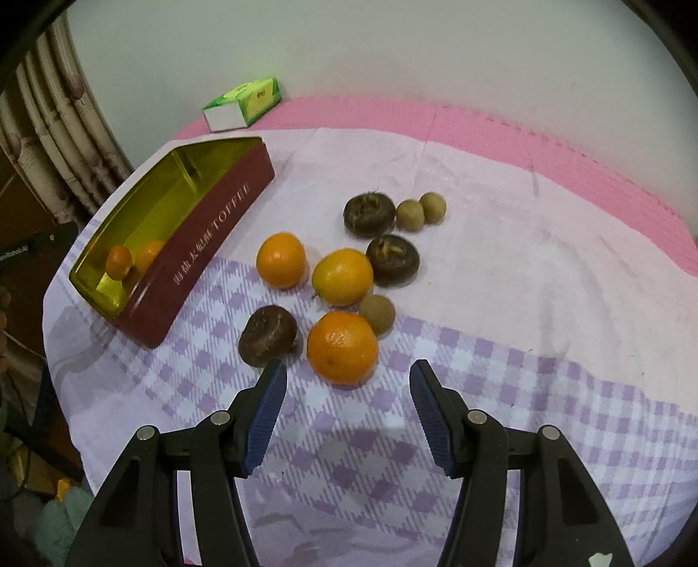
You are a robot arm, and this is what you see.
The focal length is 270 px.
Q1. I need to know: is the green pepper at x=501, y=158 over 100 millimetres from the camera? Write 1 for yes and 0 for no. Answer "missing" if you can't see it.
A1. missing

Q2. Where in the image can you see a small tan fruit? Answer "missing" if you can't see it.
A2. x=377, y=314

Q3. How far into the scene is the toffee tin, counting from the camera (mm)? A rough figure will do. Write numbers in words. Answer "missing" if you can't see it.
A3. two hundred ten millimetres

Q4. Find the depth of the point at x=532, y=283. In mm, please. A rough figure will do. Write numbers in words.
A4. one hundred seventy-eight millimetres

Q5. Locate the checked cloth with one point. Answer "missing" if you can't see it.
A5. x=501, y=371

